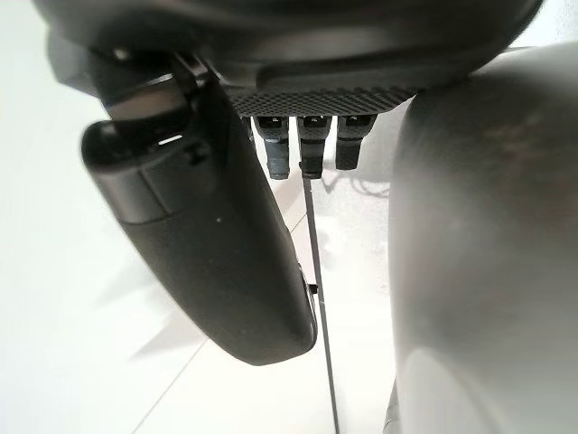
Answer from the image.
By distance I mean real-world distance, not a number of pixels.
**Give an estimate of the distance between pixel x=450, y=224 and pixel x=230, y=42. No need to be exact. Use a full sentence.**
A straight line from pixel x=450, y=224 to pixel x=230, y=42 would be 7cm long.

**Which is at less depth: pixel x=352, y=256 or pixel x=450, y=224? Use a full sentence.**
Comparing pixel x=352, y=256 and pixel x=450, y=224, the smaller distance from the camera belongs to pixel x=450, y=224.

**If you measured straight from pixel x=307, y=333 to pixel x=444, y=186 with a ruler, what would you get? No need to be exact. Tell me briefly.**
Pixel x=444, y=186 lies at a distance from pixel x=307, y=333 of about 6cm.

